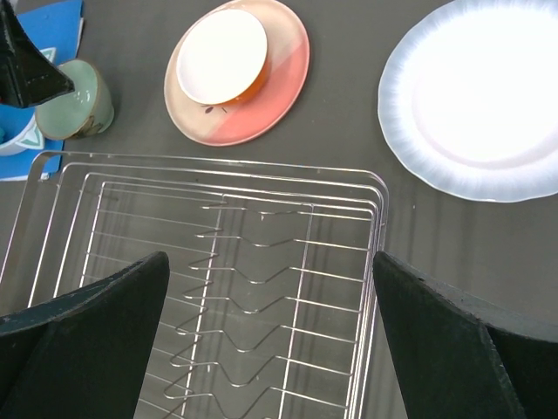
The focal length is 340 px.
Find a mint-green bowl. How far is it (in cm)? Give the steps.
Location: (80, 113)
Opposite edges: (35, 109), (108, 90)
Apparent size = √((108 - 35)² + (109 - 90)²) = 75 px
True size ≈ 11.2 cm
Distance = focal length · true size / apparent size = 340 · 11.2 / 75 = 50.8 cm
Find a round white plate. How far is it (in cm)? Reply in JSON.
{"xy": [467, 96], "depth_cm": 33.4}
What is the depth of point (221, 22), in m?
0.401
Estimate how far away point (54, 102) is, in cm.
48.8
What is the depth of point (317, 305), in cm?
36.5
